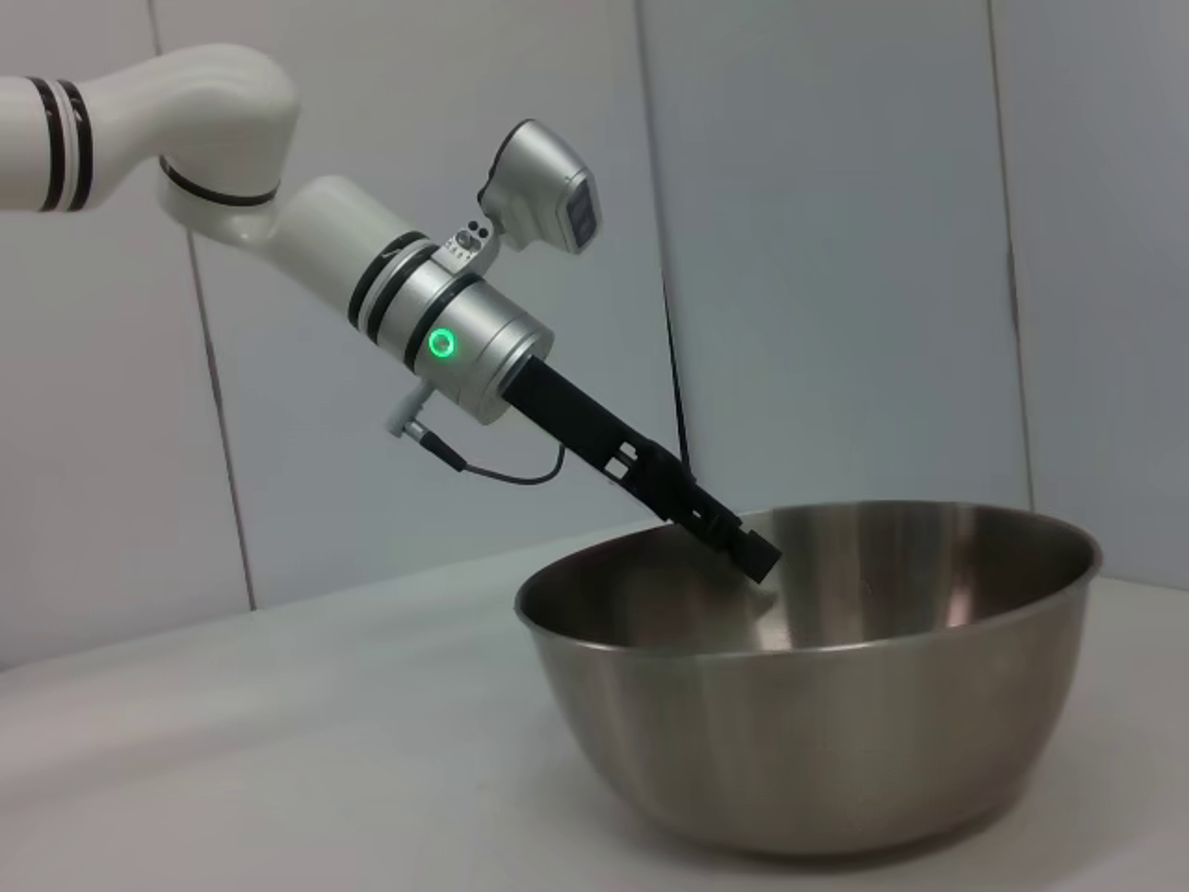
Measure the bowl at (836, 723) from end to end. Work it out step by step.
True size ≈ 17.5 cm
Endpoints: (556, 696), (1075, 665)
Size in pixels = sqrt((1075 - 556)^2 + (696 - 665)^2) = 520 px
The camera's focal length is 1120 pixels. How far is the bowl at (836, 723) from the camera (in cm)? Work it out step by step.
Distance from the camera = focal length * true size / size in pixels = 1120 * 17.5 / 520 = 37.7 cm
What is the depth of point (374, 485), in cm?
85.6
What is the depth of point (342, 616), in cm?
79.2
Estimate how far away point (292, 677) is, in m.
0.67
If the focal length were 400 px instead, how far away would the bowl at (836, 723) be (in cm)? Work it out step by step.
Distance from the camera = focal length * true size / size in pixels = 400 * 17.5 / 520 = 13.5 cm
